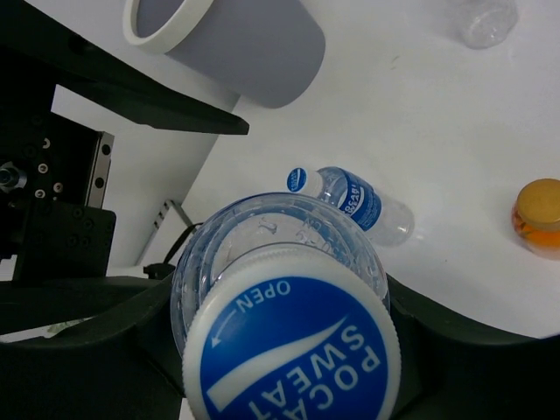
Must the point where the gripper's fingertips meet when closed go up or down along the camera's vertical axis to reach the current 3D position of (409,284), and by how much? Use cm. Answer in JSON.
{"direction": "down", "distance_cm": 6.9}

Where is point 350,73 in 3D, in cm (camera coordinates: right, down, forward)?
(11.1, -24.5, 59.5)

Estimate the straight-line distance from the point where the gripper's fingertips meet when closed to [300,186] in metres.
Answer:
0.184

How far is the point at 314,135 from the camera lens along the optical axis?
616 mm

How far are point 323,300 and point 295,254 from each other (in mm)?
11

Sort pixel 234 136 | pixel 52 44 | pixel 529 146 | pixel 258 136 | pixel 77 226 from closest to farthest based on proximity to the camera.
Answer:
pixel 52 44 → pixel 77 226 → pixel 529 146 → pixel 258 136 → pixel 234 136

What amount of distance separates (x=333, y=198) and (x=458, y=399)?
11.29 inches

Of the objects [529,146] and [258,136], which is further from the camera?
[258,136]

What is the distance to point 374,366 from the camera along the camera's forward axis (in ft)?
0.213

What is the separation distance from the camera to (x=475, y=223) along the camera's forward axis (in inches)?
16.00

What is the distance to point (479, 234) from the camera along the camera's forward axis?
40.2 centimetres

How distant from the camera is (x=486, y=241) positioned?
0.394 m

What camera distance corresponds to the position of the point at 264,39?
549 millimetres

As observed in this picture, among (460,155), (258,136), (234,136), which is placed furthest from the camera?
(234,136)

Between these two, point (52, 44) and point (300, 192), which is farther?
point (300, 192)

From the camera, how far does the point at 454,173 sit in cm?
43.7

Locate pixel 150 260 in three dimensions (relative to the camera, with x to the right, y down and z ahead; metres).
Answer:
(-0.354, 0.119, 0.890)

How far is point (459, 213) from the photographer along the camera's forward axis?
422 mm

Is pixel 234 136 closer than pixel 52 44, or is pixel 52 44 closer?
pixel 52 44

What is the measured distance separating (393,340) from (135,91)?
0.494ft

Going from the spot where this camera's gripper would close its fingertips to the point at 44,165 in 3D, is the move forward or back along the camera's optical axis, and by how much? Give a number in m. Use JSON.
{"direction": "forward", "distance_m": 0.020}

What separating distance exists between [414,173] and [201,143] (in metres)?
0.612

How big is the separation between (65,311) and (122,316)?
0.082m

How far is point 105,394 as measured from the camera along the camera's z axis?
6.3cm

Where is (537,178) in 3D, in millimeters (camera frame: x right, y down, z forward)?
(278, -40, 376)

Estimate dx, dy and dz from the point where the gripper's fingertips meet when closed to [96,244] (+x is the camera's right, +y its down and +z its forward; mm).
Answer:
(-104, -4, 43)

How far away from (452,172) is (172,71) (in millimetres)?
647
